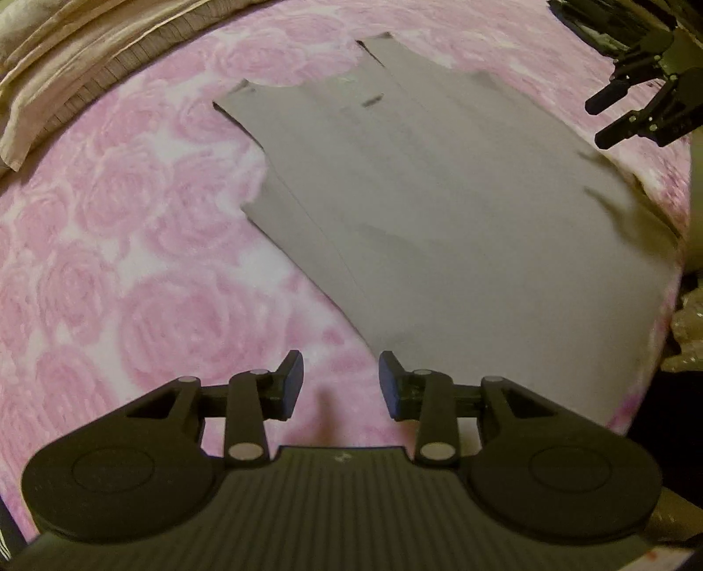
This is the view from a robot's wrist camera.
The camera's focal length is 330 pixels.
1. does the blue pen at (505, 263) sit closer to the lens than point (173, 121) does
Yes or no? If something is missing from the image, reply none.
none
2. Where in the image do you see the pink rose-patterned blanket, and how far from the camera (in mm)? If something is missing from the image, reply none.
(131, 263), 266 mm
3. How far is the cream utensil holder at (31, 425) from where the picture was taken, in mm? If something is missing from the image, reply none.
none
